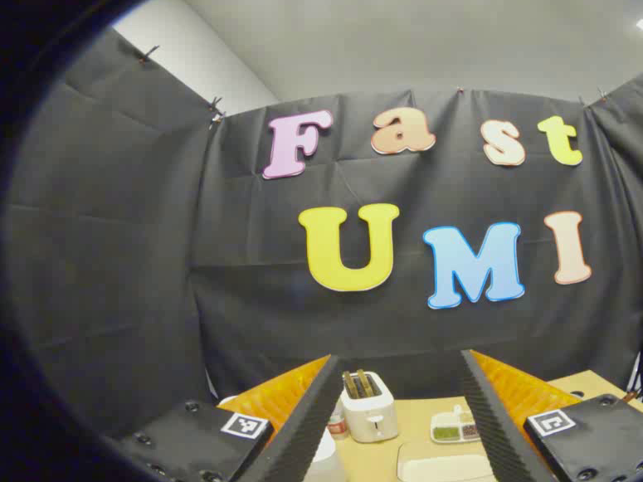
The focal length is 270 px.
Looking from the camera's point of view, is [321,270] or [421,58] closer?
[321,270]

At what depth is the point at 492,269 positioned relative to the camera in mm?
746

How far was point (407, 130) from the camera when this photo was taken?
92.6cm

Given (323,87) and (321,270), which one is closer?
(321,270)

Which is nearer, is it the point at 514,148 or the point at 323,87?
the point at 514,148

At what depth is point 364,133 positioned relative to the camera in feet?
3.25

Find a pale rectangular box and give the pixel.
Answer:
(445, 469)

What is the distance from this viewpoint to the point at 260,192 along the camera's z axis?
3.492 ft

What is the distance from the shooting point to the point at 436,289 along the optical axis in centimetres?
80.7

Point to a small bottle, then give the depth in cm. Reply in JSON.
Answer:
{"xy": [338, 424], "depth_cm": 58.4}

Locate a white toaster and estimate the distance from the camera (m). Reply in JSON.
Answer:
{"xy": [368, 408], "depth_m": 0.522}

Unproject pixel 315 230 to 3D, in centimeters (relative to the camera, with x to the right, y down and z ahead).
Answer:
(-2.2, -4.4, 95.5)

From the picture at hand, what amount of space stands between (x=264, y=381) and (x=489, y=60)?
123.57 inches

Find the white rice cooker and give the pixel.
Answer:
[325, 462]

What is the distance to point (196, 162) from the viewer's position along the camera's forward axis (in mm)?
1136

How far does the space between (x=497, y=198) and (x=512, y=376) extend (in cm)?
90.3

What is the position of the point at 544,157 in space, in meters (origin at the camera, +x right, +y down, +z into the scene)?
(0.845, -0.394, 0.715)

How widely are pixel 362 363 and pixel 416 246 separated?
521 mm

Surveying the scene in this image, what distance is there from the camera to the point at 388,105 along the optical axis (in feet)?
3.24

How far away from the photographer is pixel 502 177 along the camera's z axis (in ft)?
2.55

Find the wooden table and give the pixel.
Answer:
(382, 478)

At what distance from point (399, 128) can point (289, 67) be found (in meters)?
2.17
